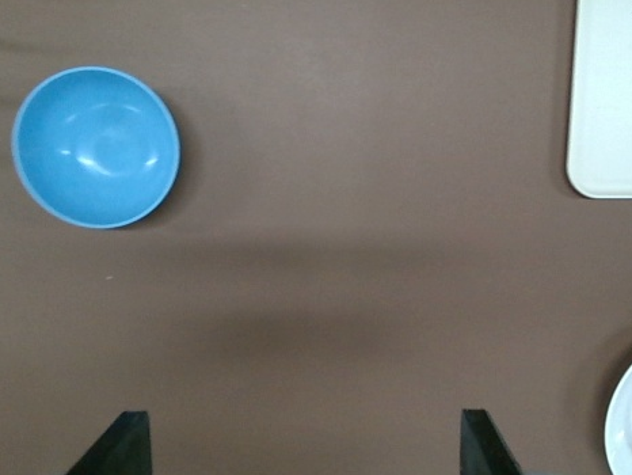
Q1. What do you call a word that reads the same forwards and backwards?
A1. A palindrome

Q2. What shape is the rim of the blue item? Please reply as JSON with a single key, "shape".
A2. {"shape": "round"}

Q3. Checking: how far is the plate at [628, 434] from my camera right now?
A3. ~55.3 cm

Q4. Judging from the image, how far is the plate at [628, 434] from the point at [243, 148]?
A4. ~50.5 cm

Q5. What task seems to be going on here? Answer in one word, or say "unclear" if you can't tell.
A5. Unclear

Q6. what is distance of the point at [449, 331] to the camera
A6. ~53.6 cm

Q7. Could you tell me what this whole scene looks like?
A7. A blue bowl sits at the upper left of a plain brownish surface, seen from above. Parts of two white items show at the right edge, one with straight sides and one curved. Two dark gripper fingers poke in from the bottom, with nothing between them.

